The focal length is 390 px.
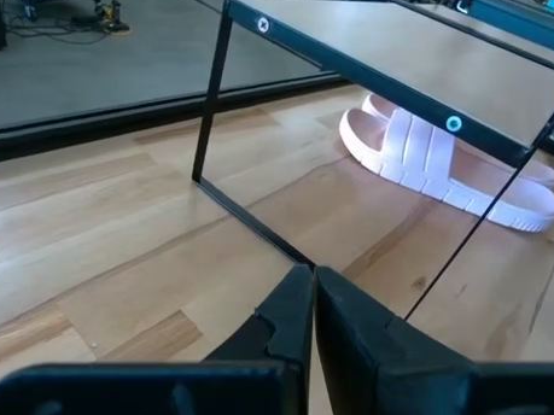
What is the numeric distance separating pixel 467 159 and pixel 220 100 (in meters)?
0.287

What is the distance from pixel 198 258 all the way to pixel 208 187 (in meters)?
0.084

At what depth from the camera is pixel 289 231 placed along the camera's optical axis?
33.0cm

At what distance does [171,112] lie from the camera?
42.8 centimetres

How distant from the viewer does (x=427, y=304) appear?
0.298m

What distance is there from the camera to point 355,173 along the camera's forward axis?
1.387ft

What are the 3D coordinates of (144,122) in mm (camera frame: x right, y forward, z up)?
(-139, 409, 89)

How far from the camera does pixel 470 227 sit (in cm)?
39.4

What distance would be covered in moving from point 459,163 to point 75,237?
371 mm

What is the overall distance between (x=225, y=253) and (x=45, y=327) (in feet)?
0.400

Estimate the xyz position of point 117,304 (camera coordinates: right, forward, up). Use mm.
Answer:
(-98, 238, -60)

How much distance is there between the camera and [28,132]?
13.03 inches

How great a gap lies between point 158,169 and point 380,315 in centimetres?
31.2

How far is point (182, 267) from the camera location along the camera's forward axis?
0.890 feet

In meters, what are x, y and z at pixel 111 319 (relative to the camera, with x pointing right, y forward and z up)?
(-0.098, 0.230, -0.066)

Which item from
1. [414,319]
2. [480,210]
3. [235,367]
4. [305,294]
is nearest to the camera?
[235,367]

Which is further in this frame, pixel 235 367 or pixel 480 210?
pixel 480 210

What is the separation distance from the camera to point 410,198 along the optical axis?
40.9 centimetres

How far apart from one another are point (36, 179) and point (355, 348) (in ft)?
1.051

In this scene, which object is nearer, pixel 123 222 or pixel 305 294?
pixel 305 294

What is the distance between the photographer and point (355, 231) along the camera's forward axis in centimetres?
34.8

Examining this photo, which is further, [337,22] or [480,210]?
[480,210]

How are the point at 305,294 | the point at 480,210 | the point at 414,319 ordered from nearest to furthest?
the point at 305,294 → the point at 414,319 → the point at 480,210
